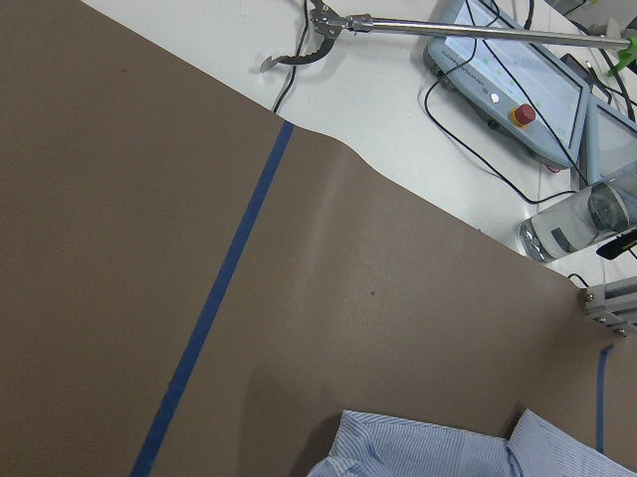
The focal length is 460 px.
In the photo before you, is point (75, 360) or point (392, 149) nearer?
point (75, 360)

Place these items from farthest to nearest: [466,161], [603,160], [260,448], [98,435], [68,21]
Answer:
[603,160] → [466,161] → [68,21] → [260,448] → [98,435]

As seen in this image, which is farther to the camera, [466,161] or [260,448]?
[466,161]

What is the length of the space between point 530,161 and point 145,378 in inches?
25.55

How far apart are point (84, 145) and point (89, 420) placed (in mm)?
182

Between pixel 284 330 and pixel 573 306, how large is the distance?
0.332m

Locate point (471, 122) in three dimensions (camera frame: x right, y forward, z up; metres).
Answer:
(0.227, 0.691, 0.177)

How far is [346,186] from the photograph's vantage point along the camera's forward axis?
413 mm

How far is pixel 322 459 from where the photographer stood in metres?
0.323

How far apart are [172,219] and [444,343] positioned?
0.817ft

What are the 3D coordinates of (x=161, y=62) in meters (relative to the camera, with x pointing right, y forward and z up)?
(-0.127, 0.372, 0.144)

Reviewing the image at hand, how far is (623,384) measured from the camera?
48.9 centimetres

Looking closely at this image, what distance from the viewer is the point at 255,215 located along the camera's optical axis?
1.192 ft

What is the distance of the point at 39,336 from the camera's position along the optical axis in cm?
27.4

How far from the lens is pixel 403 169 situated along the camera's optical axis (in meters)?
0.598

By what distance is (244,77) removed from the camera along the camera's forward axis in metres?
0.537

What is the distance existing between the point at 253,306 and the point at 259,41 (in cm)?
37.1

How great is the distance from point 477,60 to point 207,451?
0.649 m

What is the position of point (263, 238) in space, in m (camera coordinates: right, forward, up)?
(-0.043, 0.360, 0.003)

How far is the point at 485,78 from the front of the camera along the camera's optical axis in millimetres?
688

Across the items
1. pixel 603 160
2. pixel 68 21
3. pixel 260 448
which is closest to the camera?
pixel 260 448

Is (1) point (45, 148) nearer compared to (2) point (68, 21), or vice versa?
(1) point (45, 148)

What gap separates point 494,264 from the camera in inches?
18.17
